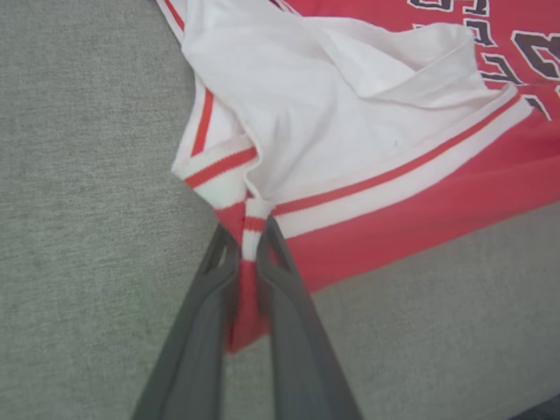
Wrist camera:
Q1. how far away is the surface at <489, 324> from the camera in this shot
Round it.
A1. It's about 6 inches away.

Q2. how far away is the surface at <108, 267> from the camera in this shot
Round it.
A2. It's about 5 inches away.

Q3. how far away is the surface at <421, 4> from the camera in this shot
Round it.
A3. It's about 8 inches away.

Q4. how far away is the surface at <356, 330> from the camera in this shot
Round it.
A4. It's about 6 inches away.

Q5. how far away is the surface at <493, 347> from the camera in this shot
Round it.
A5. It's about 6 inches away.

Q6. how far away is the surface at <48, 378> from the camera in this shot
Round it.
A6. It's about 5 inches away.

